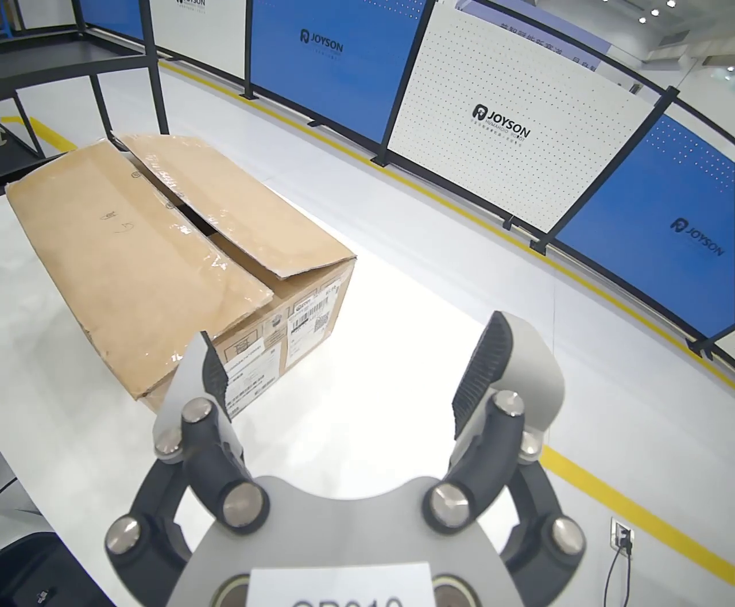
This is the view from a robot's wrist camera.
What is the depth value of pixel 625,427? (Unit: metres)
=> 1.22
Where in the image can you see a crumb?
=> not in the image
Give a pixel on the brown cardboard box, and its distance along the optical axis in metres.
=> 166,248, 0.25 metres
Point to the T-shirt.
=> T-shirt not found
